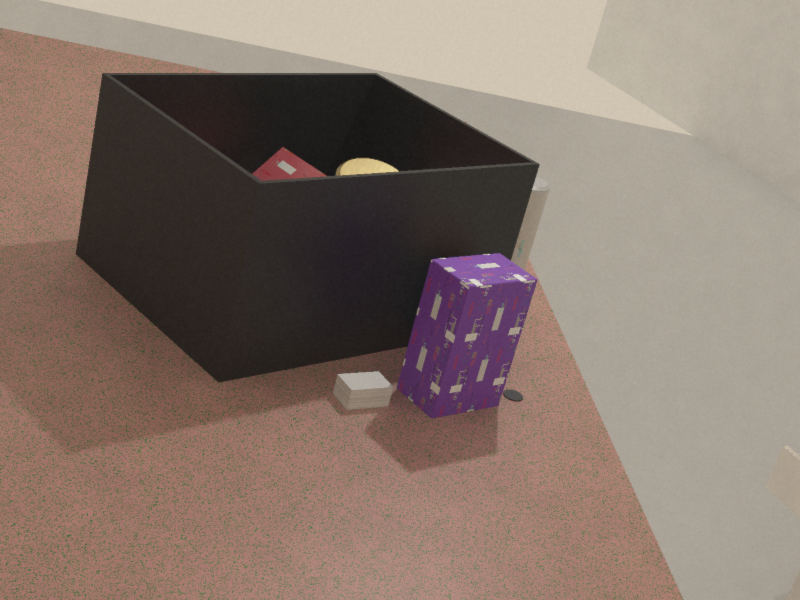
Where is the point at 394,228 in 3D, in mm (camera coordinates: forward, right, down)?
(1400, -6, -76)

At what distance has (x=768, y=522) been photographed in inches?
126.06

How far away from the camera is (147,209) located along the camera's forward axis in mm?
1395

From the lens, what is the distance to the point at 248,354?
1.344 m

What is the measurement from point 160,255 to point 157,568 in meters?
0.432

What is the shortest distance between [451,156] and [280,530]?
2.054 feet

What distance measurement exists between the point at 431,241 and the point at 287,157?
236 mm

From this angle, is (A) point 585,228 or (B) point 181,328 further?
(A) point 585,228

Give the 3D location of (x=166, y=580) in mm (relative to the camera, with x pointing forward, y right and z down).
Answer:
(1038, -184, 222)

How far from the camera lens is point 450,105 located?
19.210 ft

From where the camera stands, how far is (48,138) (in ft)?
5.990

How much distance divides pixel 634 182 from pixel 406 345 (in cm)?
411.5

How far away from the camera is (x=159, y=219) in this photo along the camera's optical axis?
4.529 ft

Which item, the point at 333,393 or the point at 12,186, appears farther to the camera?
the point at 12,186

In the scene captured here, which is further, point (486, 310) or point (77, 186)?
point (77, 186)

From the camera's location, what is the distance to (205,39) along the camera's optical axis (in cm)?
587.2

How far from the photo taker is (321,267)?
1354 millimetres
